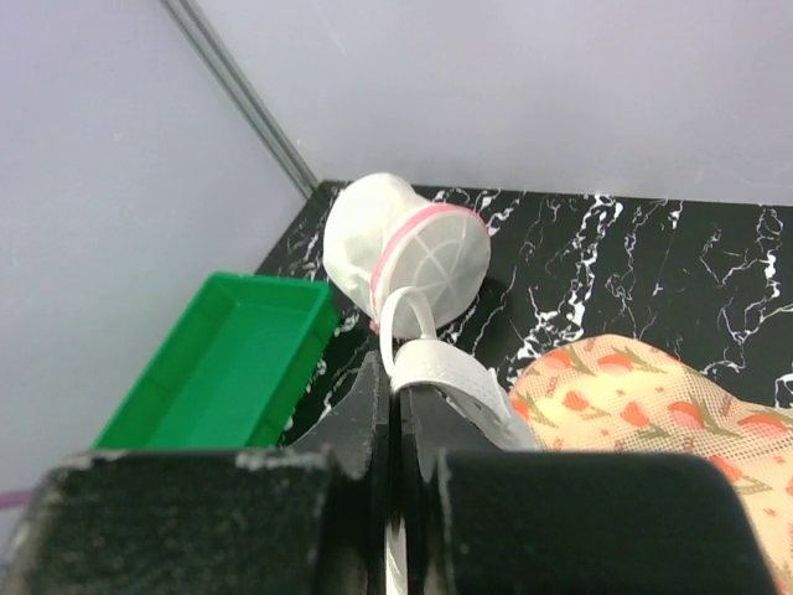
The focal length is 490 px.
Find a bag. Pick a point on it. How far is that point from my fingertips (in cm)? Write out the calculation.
Where the fingertips would meet: at (395, 366), depth: about 14.9 cm
Bag: at (389, 241), depth: about 49.8 cm
Ahead = object depth - fingertip depth = 49.8 - 14.9 = 34.9 cm
Right of the fingertips: about -1.0 cm
Down from the fingertips: about -8.3 cm
Straight-line distance = sqrt(ahead^2 + right^2 + down^2) = sqrt(34.9^2 + (-1.0)^2 + (-8.3)^2) = 35.9 cm
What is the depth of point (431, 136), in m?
0.674
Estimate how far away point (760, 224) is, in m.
0.504
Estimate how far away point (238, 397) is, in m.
0.654
